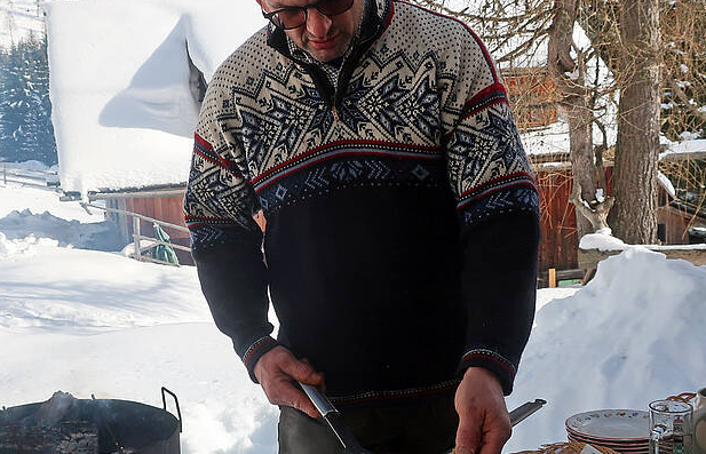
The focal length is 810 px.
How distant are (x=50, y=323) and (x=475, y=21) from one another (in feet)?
20.8

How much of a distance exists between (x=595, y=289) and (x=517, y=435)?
121 centimetres

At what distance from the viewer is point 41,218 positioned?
18.4 metres

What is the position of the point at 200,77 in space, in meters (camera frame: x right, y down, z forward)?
(-2.40, -2.37, 12.78)

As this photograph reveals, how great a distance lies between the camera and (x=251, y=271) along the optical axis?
147 cm

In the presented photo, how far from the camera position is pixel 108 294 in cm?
1090

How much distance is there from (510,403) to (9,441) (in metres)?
2.77

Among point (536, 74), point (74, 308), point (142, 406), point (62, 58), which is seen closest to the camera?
point (142, 406)

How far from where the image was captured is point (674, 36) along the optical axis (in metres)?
6.51

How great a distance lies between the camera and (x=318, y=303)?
4.55ft

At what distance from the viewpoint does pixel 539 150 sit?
796cm

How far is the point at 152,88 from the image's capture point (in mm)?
12860

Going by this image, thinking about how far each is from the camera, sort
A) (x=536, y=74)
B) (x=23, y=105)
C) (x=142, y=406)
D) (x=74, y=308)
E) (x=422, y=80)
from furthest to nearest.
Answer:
(x=23, y=105) → (x=74, y=308) → (x=536, y=74) → (x=142, y=406) → (x=422, y=80)

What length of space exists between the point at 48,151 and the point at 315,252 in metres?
21.5

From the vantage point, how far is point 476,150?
1243mm

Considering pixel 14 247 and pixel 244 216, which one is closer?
pixel 244 216

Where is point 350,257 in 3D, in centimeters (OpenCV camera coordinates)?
(0, 5, 134)

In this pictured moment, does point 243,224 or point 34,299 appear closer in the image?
point 243,224

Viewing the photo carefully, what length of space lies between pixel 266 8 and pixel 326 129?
22 centimetres

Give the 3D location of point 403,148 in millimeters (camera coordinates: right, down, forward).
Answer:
(80, -126, 1292)

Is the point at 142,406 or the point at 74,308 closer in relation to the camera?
the point at 142,406

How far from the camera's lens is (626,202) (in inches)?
296

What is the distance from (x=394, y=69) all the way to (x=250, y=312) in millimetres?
496
